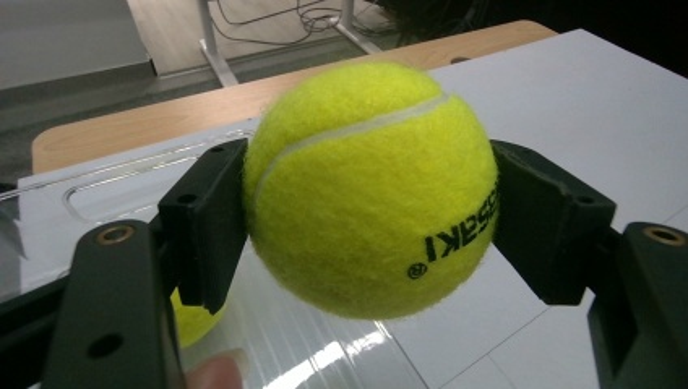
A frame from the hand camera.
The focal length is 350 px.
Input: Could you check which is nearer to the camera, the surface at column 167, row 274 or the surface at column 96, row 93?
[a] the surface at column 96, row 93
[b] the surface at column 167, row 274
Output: b
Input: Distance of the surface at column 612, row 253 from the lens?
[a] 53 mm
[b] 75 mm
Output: b
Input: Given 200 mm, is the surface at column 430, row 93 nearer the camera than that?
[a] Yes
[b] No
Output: a
